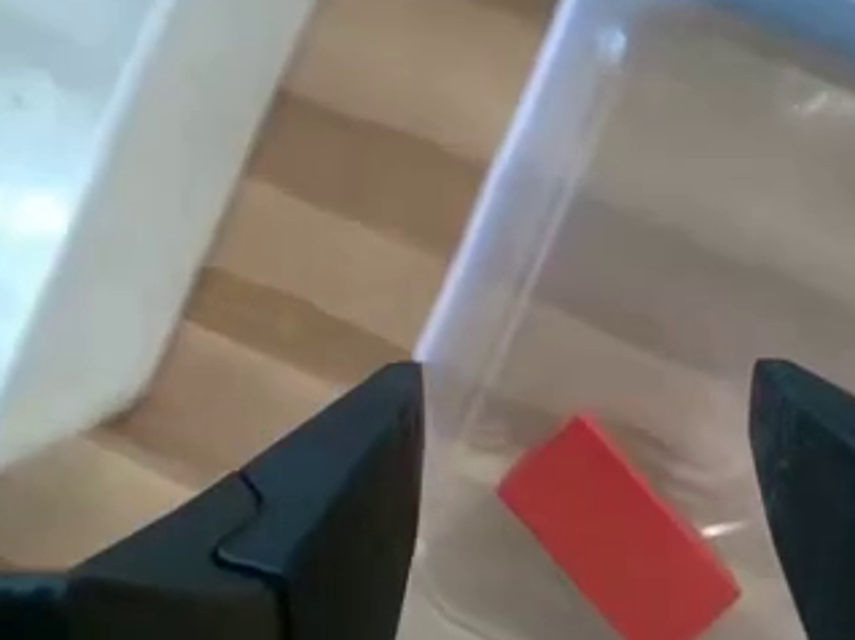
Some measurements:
Question: Please estimate the real-world length of the red block near (649, 571), taking its longest visible dimension.
Answer: 63mm

Question: Is the red block near (649, 571)'s width under 50mm? Answer yes or no.
Answer: Yes

Question: What's the distance from my viewpoint to the red block near (649, 571)?
Answer: 226mm

